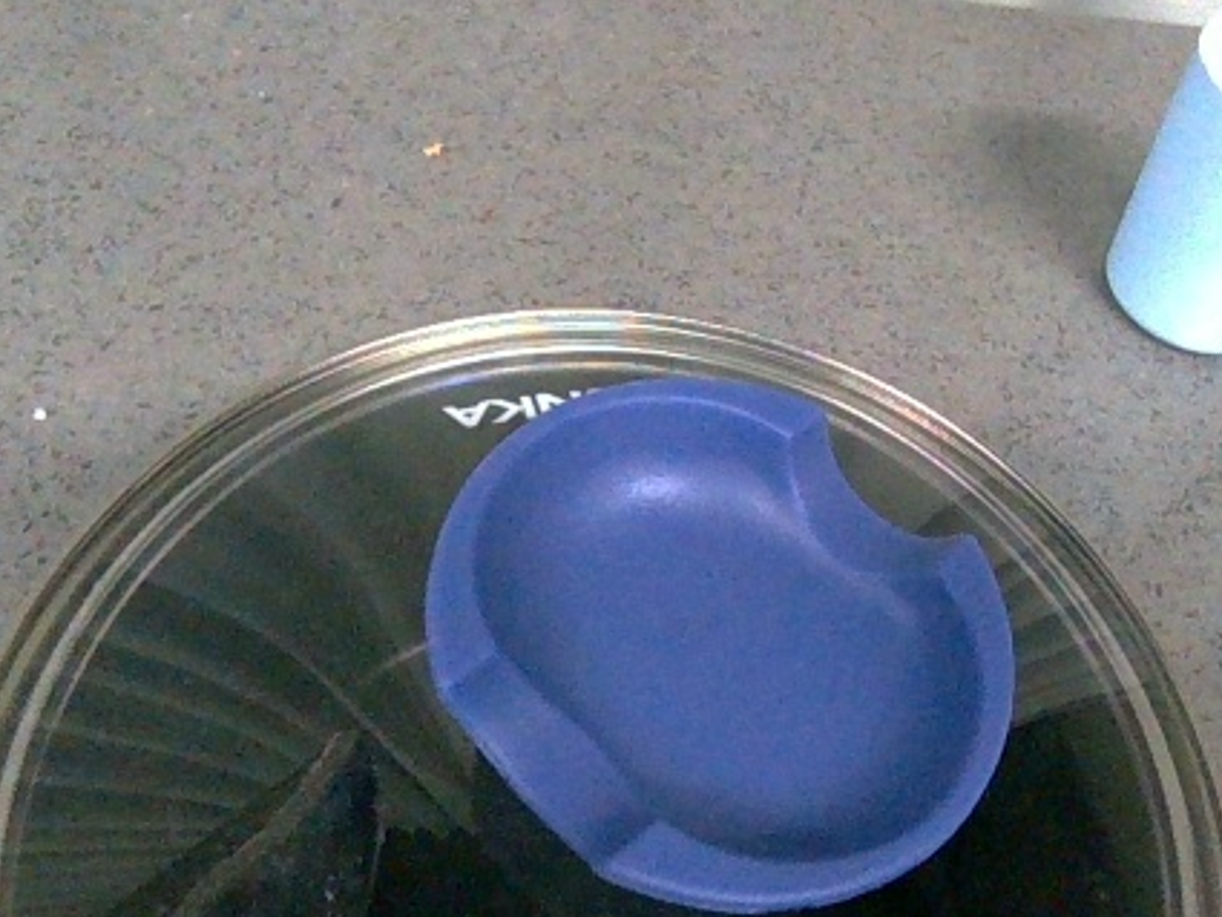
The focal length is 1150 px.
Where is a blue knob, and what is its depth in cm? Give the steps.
Location: (720, 648)
Opposite edges: (486, 455), (947, 839)
Span in pixels = √((947 − 486)² + (839 − 455)²) = 600 px
True span ≈ 6.1 cm
Distance from the camera = focal length × true span / span in pixels = 1150 × 6.1 / 600 = 11.7 cm
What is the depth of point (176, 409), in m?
0.278
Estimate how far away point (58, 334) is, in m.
0.285
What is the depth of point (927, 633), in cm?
12.5
